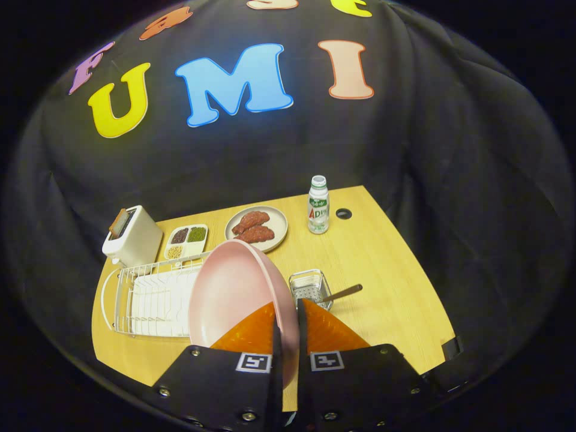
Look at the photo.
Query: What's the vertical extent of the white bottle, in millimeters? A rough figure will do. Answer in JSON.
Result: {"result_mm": 199}
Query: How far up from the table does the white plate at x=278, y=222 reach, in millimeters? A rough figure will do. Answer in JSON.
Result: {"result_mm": 33}
